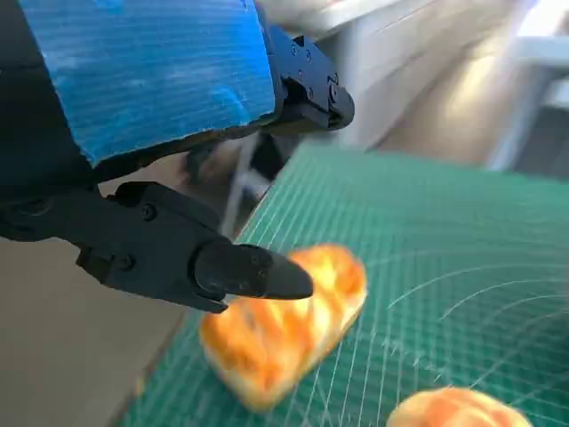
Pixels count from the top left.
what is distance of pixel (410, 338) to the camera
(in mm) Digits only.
225
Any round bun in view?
Yep
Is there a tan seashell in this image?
Nope
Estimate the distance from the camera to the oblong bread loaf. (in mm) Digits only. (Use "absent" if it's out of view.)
194
